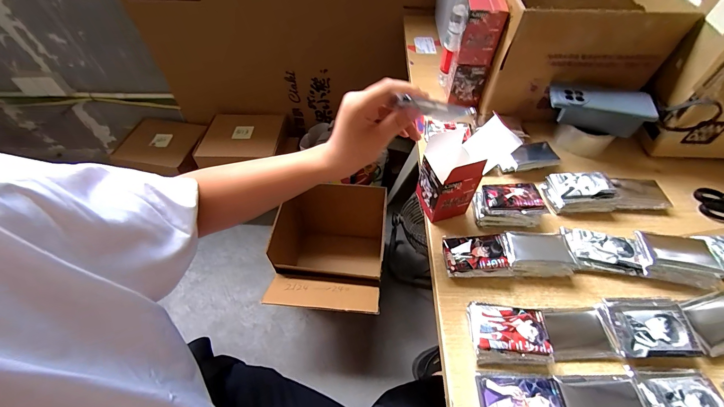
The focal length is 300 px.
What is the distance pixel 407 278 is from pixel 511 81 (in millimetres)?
789

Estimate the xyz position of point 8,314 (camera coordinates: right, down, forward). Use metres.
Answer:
(-0.228, 0.072, 0.196)

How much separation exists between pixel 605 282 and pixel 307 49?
1.018 metres

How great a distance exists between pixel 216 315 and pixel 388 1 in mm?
1208

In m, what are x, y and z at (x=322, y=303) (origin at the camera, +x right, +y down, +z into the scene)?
(-0.115, 0.286, 0.874)

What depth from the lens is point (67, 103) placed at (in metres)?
1.182

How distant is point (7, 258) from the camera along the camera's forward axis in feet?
0.633

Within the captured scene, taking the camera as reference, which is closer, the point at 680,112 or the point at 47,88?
the point at 680,112

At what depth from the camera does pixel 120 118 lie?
54.15 inches

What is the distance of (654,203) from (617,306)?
22.7cm

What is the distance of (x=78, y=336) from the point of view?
238 mm

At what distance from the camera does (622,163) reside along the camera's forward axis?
58.0 cm

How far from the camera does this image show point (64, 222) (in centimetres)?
23.2

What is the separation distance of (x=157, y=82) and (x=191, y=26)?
0.316m

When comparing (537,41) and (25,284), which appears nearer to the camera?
(25,284)

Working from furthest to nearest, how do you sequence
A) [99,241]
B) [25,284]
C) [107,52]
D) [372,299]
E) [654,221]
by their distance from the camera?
[107,52]
[372,299]
[654,221]
[99,241]
[25,284]

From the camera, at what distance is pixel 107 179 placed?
1.044ft

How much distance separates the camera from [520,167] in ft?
1.768

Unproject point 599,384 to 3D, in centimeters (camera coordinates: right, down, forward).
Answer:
(27.6, 21.0, 35.4)

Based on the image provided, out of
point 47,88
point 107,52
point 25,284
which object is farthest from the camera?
point 47,88

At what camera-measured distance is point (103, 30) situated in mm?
951

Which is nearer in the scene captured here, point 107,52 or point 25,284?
point 25,284

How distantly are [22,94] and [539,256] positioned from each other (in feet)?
5.831
